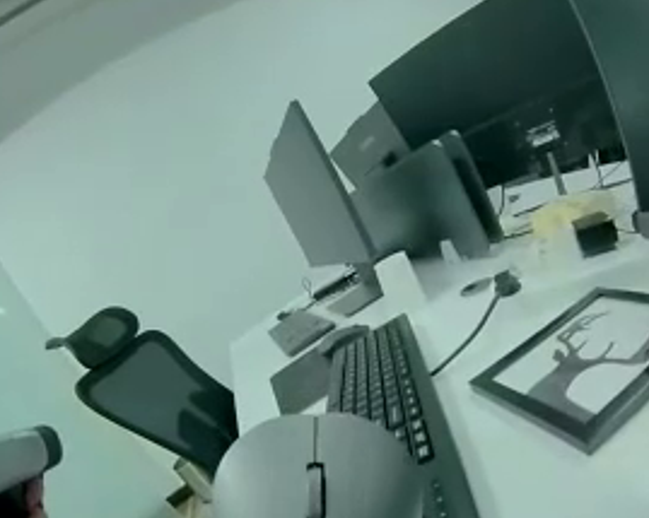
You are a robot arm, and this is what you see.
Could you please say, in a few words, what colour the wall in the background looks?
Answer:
Pale greenish white
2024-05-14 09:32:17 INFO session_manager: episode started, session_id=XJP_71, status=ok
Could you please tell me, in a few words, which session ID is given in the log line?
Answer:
XJP_71
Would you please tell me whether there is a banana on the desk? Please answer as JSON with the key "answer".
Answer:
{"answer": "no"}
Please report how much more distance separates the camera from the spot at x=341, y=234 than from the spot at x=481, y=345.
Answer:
36.3 centimetres
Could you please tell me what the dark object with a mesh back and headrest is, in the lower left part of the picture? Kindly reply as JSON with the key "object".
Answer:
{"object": "office chair"}
